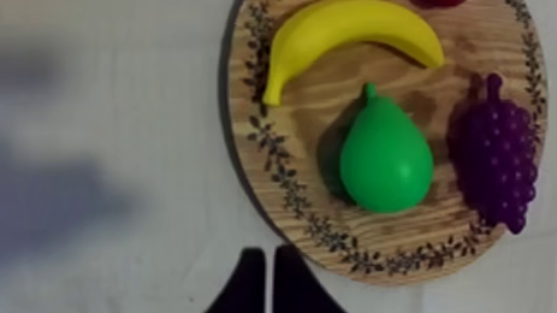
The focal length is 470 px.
In this image, is the pear narrower than 100mm? Answer yes or no.
Yes.
Please determine how far apart the board at (279, 164) and the pear at (384, 161) are. (Unit: mm)
77
